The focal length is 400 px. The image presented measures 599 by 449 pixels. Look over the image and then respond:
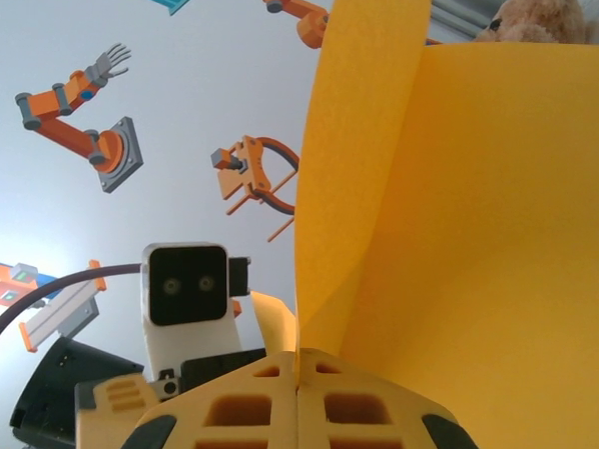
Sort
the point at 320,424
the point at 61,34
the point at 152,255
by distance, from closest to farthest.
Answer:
the point at 320,424, the point at 152,255, the point at 61,34

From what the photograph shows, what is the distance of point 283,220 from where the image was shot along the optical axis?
674 millimetres

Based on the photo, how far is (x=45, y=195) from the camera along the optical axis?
597 mm

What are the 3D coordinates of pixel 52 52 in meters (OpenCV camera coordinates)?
(-0.363, -0.253, 0.571)

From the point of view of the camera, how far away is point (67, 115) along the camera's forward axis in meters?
0.588

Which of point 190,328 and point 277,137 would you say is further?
point 277,137

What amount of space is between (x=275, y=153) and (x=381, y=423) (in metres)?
0.610

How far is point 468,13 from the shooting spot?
2.199 ft

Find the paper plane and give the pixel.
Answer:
[464, 237]

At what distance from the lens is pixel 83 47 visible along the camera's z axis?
0.579 meters

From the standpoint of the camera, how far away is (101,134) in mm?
601

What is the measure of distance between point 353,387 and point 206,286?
5.94 inches

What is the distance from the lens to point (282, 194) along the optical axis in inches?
26.28

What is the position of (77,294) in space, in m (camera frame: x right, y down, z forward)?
(-0.363, 0.115, 0.638)

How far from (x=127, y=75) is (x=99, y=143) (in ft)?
0.369

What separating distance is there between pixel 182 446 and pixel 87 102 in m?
0.653

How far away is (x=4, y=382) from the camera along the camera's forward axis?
63.5 centimetres

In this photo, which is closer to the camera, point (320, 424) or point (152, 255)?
point (320, 424)
